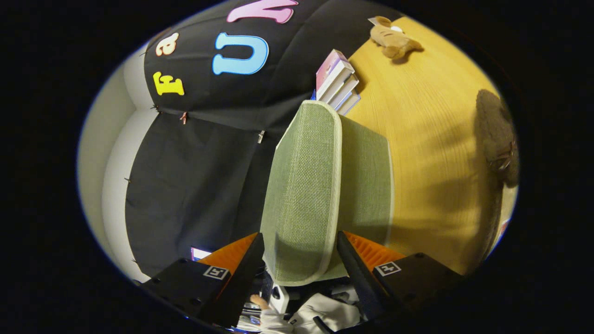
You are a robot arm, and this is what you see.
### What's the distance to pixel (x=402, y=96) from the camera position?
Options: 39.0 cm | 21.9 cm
21.9 cm

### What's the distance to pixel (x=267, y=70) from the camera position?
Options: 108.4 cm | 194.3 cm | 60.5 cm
60.5 cm

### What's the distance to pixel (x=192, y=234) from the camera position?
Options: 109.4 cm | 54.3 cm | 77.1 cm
77.1 cm

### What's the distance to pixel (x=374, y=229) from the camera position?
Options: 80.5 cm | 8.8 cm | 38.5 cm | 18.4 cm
18.4 cm

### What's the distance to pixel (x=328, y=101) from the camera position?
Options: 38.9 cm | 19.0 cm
38.9 cm

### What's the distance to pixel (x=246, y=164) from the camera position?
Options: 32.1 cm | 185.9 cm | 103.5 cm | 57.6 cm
103.5 cm

